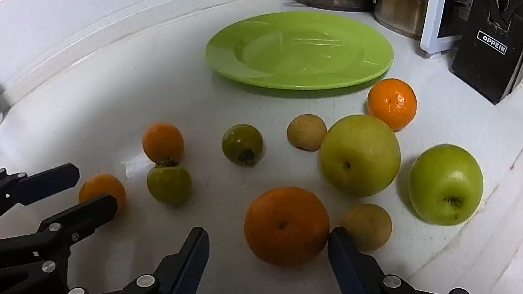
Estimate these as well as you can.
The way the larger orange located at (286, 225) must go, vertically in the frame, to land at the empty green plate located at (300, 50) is up.
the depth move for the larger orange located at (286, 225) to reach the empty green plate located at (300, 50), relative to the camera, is farther
